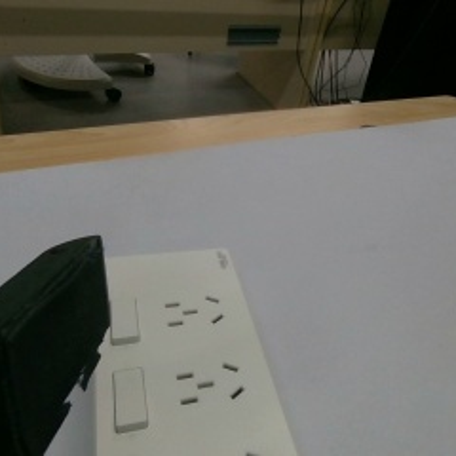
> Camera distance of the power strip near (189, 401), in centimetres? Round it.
The power strip near (189, 401) sits about 19 centimetres away.
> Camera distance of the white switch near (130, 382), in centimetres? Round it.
The white switch near (130, 382) sits about 19 centimetres away.
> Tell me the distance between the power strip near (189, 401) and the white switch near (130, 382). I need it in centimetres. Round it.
I'd say 3 centimetres.
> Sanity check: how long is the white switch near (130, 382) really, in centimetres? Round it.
It measures roughly 3 centimetres.
